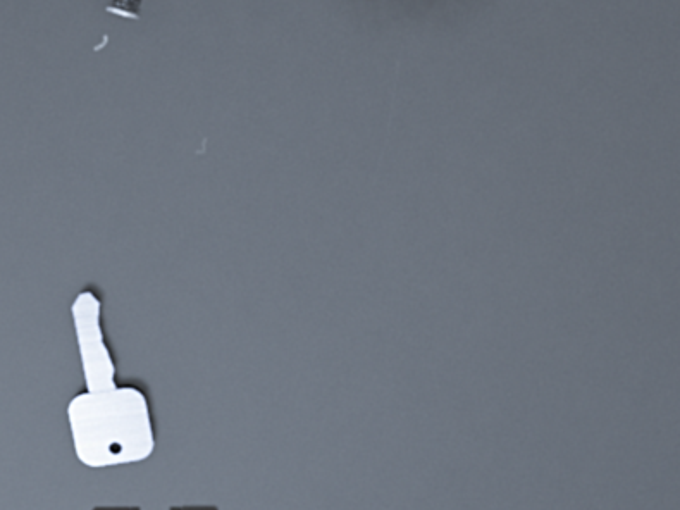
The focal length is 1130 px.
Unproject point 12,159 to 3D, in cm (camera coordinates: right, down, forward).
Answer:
(-8.0, -2.3, 26.9)

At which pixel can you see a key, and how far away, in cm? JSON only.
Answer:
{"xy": [105, 398], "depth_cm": 28.3}

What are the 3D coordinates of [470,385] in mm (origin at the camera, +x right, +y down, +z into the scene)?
(33, 33, 295)

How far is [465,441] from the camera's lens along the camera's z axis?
299 mm

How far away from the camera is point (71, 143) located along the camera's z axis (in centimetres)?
27.0

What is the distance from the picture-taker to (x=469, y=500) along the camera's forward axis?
30.3 cm

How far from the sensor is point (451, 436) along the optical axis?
0.978ft

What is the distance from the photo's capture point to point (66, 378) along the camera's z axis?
0.933 ft

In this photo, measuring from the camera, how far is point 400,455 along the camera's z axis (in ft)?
0.978

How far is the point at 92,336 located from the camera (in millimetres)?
279

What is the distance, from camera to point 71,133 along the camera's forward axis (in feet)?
0.884
